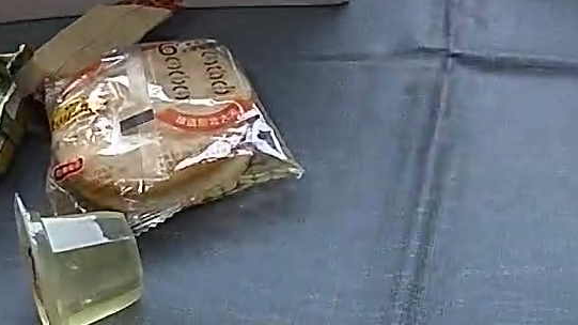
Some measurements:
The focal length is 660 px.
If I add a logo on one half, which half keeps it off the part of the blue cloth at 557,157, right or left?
Left.

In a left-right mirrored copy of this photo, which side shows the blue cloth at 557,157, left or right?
Left.

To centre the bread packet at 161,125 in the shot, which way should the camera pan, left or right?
Left.

